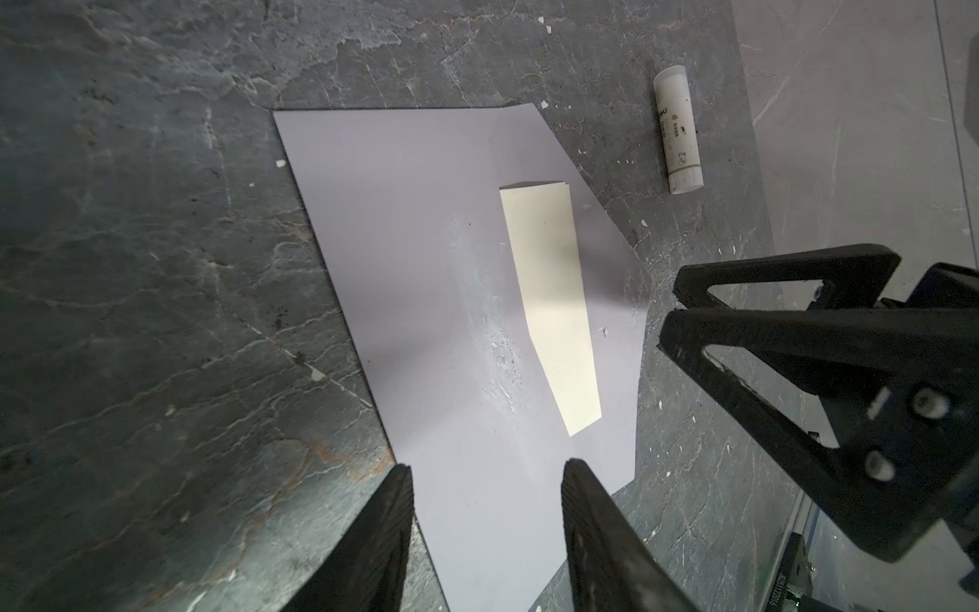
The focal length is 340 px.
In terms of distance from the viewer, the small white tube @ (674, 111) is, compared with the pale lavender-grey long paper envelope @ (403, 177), farther.
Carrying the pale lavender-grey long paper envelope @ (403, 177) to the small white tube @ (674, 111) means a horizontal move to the right in the frame.
